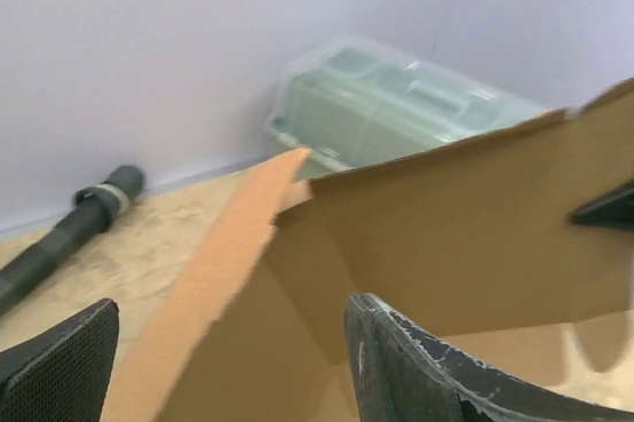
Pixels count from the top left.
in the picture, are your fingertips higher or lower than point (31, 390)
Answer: higher
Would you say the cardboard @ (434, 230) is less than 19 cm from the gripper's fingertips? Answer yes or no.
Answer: no
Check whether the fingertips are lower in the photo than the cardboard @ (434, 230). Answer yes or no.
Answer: yes
